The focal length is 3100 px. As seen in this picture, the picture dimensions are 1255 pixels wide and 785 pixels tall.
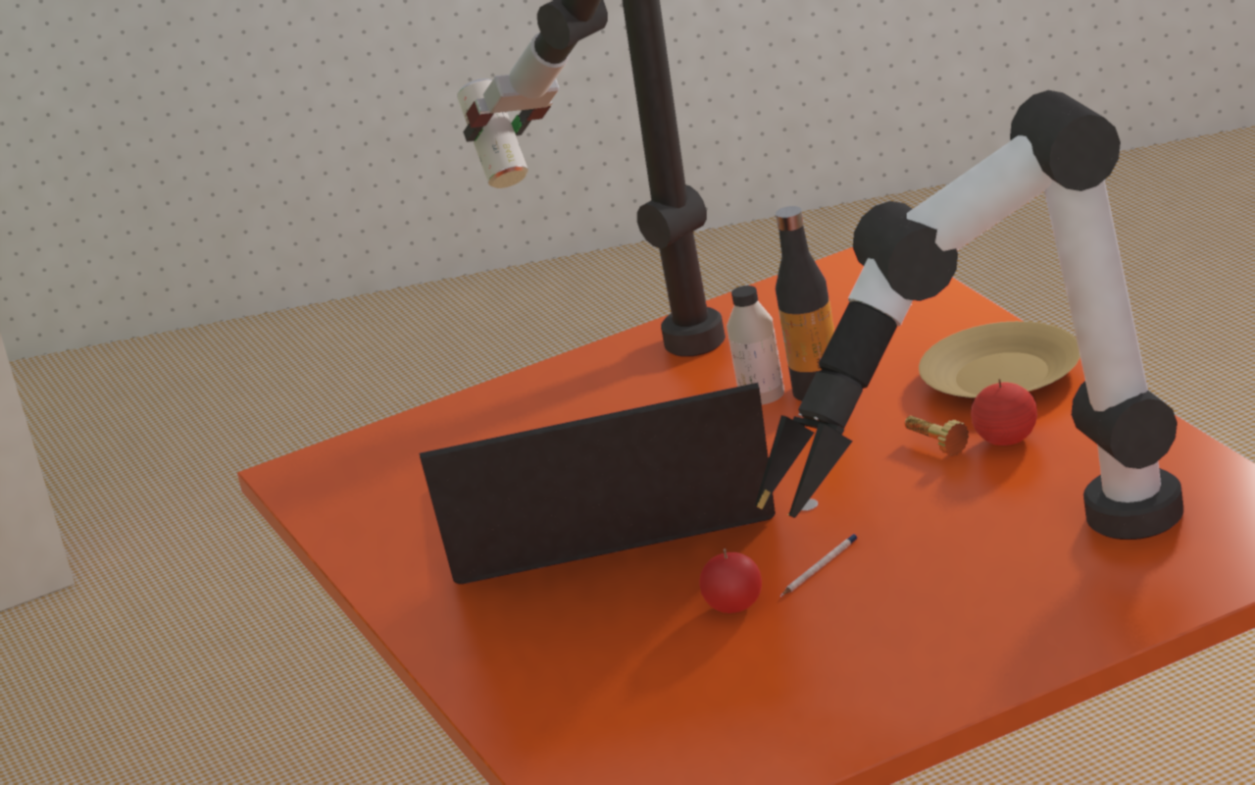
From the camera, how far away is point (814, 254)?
593.5 centimetres

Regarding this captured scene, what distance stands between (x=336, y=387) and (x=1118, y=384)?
111.85 inches

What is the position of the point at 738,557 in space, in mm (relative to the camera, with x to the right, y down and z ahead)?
(115, 171, 3199)

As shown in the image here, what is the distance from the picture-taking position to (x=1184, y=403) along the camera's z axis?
5158 mm

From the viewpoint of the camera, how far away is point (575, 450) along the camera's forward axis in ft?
10.586

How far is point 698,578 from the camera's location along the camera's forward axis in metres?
3.291

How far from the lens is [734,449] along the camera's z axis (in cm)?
327.2

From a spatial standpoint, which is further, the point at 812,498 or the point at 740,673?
the point at 812,498

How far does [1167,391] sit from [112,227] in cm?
211.1

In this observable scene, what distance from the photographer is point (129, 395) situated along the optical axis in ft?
19.389

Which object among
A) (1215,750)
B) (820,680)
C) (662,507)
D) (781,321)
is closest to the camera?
(820,680)

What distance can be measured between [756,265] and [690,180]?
255 millimetres

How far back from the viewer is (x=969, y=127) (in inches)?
238.97

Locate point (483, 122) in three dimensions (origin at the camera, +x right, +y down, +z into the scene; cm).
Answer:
(-17.9, -33.6, 385.2)

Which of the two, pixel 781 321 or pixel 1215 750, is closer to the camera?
pixel 781 321

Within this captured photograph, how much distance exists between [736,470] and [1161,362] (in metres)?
2.158

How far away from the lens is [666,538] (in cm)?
336.9
